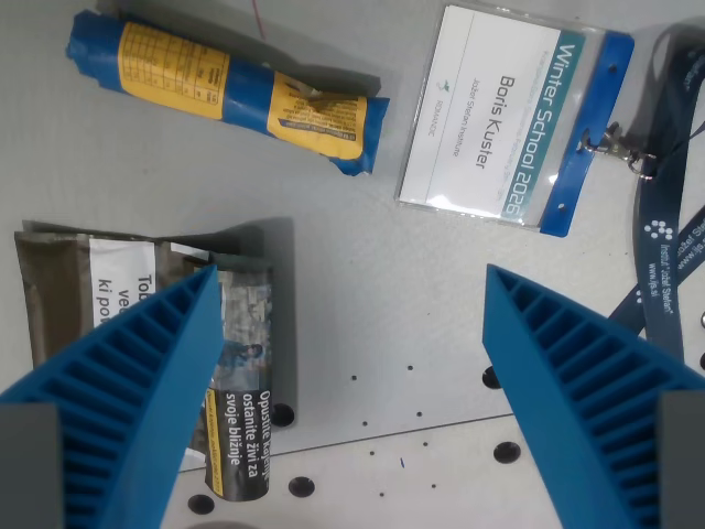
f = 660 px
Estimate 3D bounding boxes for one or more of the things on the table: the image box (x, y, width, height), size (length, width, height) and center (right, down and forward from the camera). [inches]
1. blue plastic bag roll: [66, 11, 323, 164], [5.8, 1.4, 1.3], [-2.3, -3.4, 13.0] in

